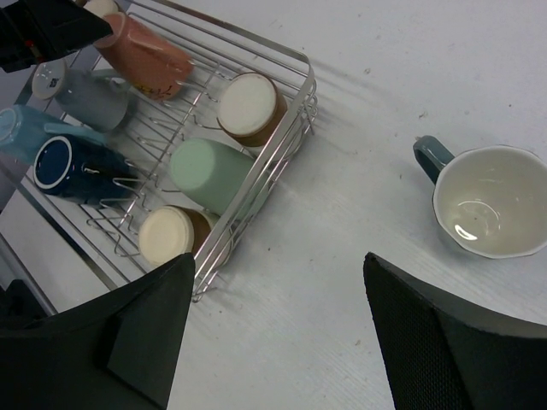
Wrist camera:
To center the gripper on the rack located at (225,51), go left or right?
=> left
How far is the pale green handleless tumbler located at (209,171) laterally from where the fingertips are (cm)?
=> left: 6.3 cm
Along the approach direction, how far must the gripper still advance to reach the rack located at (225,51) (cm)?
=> 41.3 cm
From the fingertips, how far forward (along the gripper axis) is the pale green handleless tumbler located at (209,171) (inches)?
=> 5.5 in
